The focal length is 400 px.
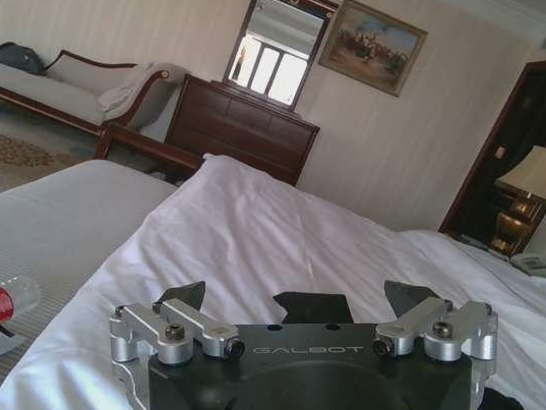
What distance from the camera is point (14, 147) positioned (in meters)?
2.655

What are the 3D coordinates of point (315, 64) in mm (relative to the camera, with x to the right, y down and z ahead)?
(382, -1255, 3553)

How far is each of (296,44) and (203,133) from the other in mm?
1156

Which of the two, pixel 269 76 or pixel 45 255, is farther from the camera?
pixel 269 76

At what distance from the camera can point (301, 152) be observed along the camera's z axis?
10.802 feet

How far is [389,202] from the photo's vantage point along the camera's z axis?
388.3cm

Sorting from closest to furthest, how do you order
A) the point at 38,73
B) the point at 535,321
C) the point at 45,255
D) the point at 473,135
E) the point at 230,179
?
the point at 45,255 < the point at 535,321 < the point at 230,179 < the point at 38,73 < the point at 473,135

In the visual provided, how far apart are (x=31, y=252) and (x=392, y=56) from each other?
340.3cm

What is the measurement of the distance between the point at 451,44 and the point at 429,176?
1201mm

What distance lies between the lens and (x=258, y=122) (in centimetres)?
323.0

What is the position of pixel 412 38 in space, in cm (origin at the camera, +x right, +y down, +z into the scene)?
(123.2, -147.5, 349.5)

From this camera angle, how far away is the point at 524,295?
134.2 centimetres

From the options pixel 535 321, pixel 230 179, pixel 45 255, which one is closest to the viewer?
pixel 45 255

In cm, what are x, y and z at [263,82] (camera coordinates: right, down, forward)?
(-8.1, -109.7, 358.2)

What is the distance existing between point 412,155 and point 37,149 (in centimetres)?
312.4

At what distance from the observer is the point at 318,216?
1501mm

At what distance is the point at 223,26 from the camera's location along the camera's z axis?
3.470m

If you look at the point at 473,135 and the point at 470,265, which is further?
the point at 473,135

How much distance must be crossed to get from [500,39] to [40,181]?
3.823 m

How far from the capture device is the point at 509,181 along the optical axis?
2.540 m

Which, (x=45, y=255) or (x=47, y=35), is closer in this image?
(x=45, y=255)

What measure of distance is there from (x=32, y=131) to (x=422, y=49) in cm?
332.9

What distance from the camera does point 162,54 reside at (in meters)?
3.525
